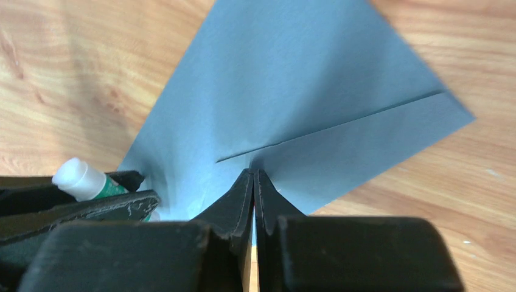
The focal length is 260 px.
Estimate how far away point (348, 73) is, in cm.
11.0
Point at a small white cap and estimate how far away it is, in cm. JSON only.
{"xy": [78, 179], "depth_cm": 13.7}
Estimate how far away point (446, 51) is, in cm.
9.6
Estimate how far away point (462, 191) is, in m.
0.117
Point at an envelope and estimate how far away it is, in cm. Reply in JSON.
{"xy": [303, 97], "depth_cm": 12.2}
